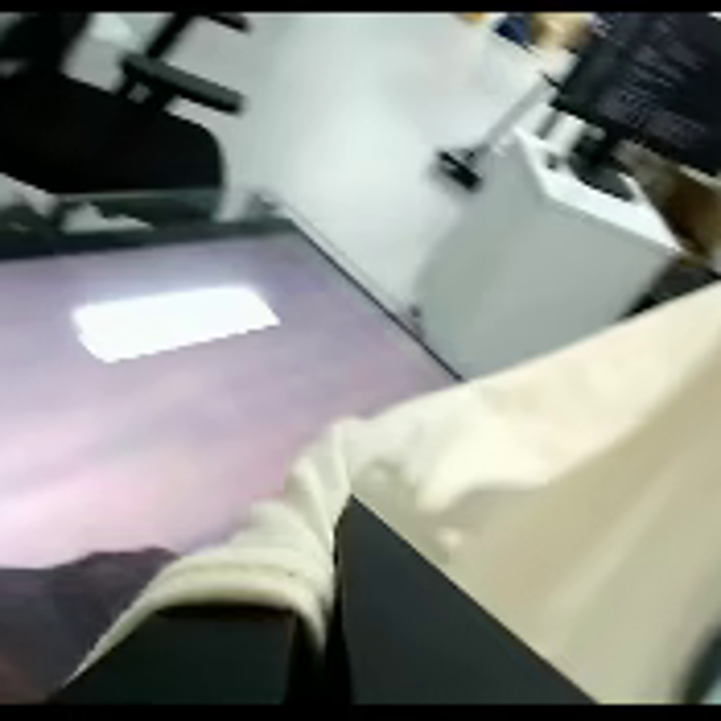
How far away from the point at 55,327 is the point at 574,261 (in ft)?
4.114

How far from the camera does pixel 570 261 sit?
6.632 ft

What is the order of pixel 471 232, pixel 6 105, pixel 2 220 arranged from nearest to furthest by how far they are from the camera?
pixel 2 220
pixel 6 105
pixel 471 232

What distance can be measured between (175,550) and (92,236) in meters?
0.496

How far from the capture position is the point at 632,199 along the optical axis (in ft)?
7.174

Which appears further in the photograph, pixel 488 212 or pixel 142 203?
pixel 488 212

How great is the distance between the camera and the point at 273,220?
56.67 inches

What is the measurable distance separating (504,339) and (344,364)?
92.8 cm

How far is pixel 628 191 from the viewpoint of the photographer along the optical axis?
223.4 centimetres

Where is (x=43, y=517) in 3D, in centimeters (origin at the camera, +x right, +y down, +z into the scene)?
(-26.8, 13.2, 82.3)

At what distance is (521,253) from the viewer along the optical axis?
1991mm

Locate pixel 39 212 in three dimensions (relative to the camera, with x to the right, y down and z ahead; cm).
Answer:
(-39.0, -18.0, 118.9)

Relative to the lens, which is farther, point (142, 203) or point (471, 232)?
point (471, 232)

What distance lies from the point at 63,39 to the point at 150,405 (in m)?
0.963

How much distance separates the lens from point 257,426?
105.7 cm

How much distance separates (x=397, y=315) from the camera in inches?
53.62

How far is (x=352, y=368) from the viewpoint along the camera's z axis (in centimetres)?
123.2

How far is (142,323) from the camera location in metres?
1.112

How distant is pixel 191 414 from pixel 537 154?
4.433 ft

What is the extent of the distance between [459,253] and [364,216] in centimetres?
43.6

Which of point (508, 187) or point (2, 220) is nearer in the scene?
point (2, 220)

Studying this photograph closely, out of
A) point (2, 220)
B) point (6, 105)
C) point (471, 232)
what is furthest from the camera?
point (471, 232)

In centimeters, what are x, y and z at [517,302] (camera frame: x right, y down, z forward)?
(32.2, -11.9, 205.5)
